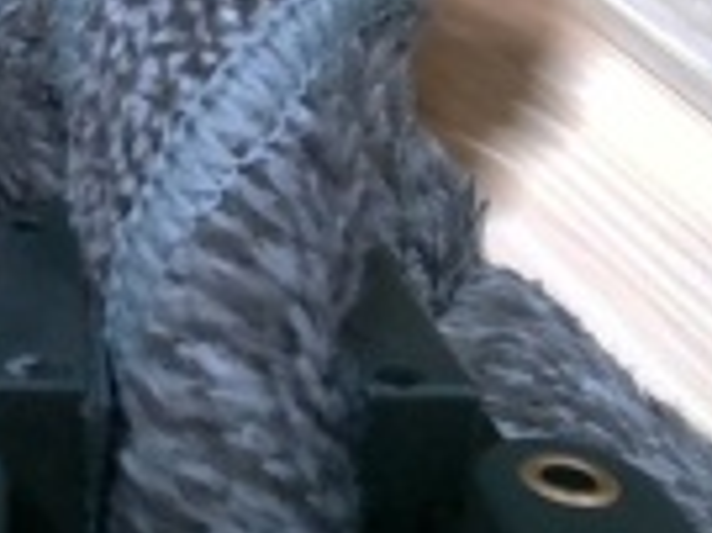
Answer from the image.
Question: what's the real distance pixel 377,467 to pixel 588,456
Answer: 13 millimeters.

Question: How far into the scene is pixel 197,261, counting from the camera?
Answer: 80 millimeters.

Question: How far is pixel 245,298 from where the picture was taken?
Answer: 80 millimeters.

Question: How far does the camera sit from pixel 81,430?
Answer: 74 millimeters.

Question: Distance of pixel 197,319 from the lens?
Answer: 79 millimeters.

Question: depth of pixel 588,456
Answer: 79 millimeters.

